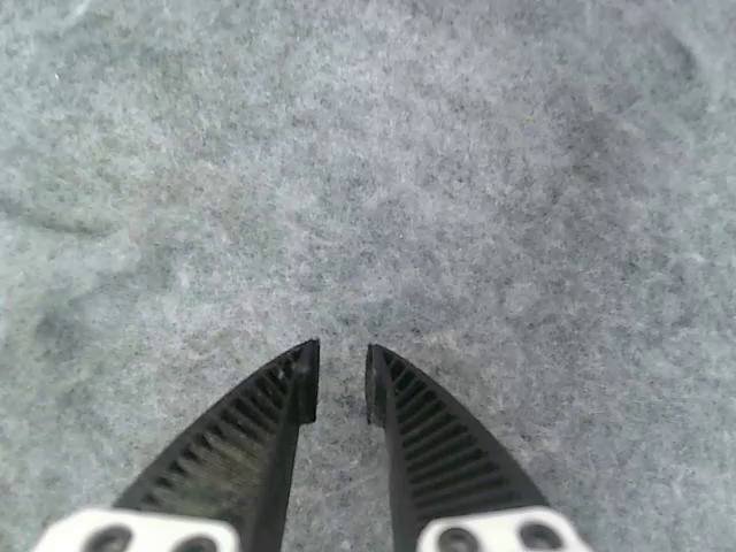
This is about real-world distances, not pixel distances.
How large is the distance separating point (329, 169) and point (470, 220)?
1.64 inches

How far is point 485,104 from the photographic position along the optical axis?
5.83 inches

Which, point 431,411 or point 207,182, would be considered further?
point 207,182

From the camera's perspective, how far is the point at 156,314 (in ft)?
0.440

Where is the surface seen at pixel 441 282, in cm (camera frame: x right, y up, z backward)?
(1.7, -0.1, -14.2)

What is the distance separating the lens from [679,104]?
0.505ft

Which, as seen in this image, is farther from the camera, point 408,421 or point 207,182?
point 207,182

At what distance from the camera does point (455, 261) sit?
0.470 feet

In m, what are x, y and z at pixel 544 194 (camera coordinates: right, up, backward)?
(0.047, 0.023, -0.147)

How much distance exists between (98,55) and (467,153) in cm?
10.3

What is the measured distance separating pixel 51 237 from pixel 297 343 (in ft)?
0.225

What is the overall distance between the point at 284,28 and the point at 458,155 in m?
0.060

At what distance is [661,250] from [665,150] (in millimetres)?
30

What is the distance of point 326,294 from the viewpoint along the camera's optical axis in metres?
0.139

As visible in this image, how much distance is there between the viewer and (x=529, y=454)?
14.1 centimetres

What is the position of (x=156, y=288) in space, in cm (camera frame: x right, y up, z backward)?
(-5.7, -0.3, -13.5)

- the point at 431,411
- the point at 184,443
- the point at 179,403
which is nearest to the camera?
the point at 184,443

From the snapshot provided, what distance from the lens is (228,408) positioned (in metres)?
0.098

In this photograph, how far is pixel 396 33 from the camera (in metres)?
0.147

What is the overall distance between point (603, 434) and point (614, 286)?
0.134ft

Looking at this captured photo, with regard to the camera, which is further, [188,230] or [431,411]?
[188,230]

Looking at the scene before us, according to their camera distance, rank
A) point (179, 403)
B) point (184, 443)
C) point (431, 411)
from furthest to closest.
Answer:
point (179, 403) → point (431, 411) → point (184, 443)

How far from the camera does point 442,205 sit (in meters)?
0.144
